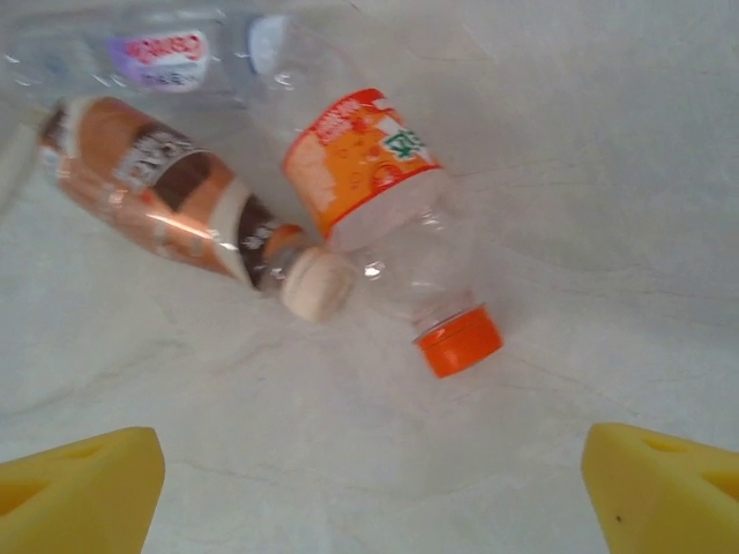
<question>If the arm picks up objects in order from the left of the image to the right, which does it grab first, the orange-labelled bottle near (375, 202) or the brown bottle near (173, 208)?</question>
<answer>the brown bottle</answer>
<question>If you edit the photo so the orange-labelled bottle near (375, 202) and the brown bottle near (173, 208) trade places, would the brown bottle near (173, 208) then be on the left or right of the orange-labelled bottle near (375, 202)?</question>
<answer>right</answer>
